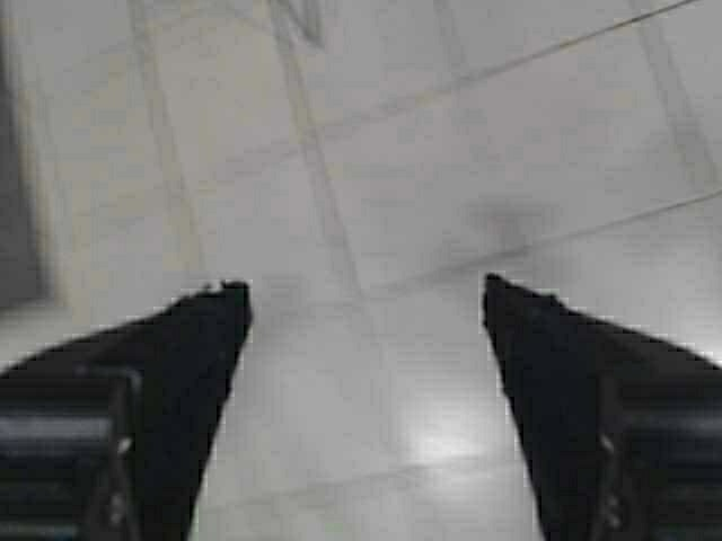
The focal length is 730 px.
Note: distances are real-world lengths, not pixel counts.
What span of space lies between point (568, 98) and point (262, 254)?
0.553 meters

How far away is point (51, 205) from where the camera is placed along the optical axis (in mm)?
1393

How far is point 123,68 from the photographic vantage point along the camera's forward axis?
1353 millimetres

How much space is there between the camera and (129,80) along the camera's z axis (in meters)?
1.349

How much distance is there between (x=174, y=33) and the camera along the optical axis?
1.322 meters

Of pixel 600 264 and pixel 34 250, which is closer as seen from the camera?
pixel 600 264

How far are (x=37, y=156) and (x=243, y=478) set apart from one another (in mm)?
736

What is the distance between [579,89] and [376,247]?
390 millimetres

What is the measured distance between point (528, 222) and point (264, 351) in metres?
0.483

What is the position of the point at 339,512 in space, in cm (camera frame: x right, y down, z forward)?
(-8.5, 41.0, 115.2)

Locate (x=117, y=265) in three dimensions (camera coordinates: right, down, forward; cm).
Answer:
(-50.2, 2.4, 133.5)

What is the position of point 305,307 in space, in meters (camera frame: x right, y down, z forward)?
(-0.144, 0.090, 1.201)

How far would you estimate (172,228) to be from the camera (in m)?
1.302

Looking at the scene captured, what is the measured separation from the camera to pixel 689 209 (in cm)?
100.5

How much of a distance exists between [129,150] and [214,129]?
182 millimetres

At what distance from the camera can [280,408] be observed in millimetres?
1203

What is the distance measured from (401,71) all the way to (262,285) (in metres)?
0.422

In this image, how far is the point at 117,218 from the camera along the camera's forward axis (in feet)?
4.402

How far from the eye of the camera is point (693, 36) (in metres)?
1.026
